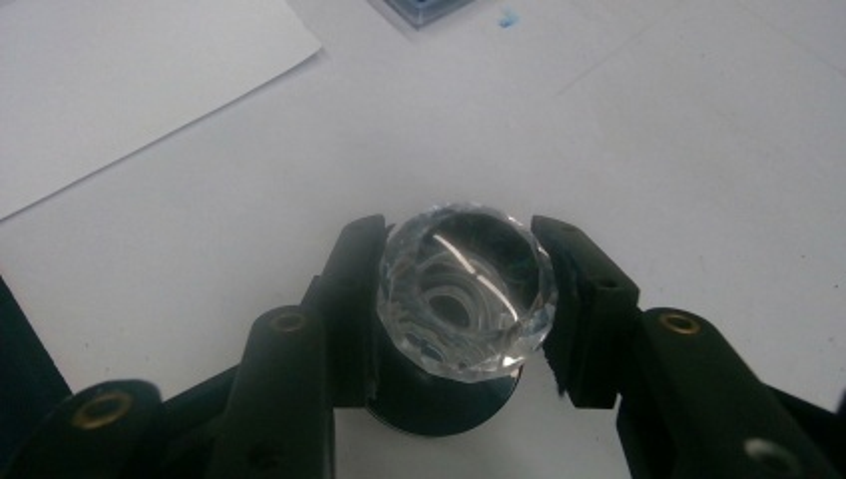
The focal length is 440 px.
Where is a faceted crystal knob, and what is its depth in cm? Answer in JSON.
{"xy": [467, 294], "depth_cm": 8.9}
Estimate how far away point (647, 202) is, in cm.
17.9
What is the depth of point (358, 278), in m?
0.081
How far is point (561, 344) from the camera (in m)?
0.086
